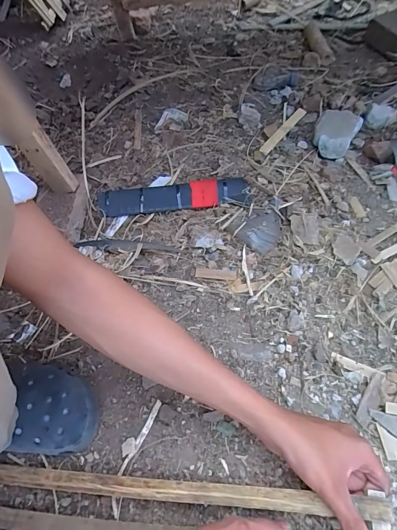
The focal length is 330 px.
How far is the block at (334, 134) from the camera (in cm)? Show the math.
Opposite edges: (348, 110), (321, 157)
Physical size ~ 12.2 cm
Size in the image = sqrt((348 - 321)**2 + (157 - 110)**2) = 54 px
Distance from the camera = focal length * physical size / size in the image = 330 * 12.2 / 54 = 74.6 cm
